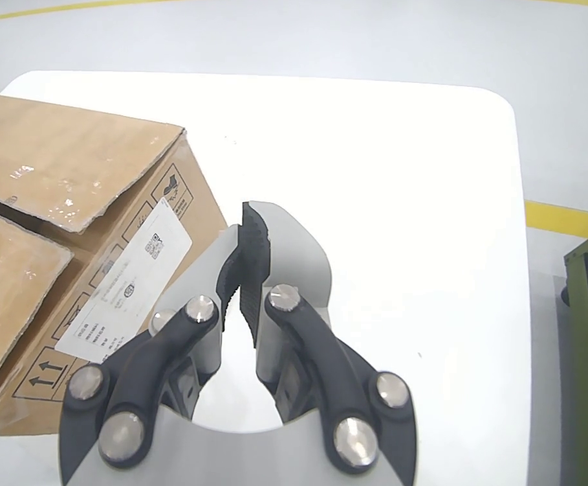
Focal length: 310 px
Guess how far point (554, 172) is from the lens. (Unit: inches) 44.4 in
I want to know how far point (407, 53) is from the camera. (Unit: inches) 57.6 in
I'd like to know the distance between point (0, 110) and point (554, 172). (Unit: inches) 58.3 in
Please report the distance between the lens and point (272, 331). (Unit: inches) 3.4 in
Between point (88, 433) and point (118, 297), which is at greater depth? Point (118, 297)
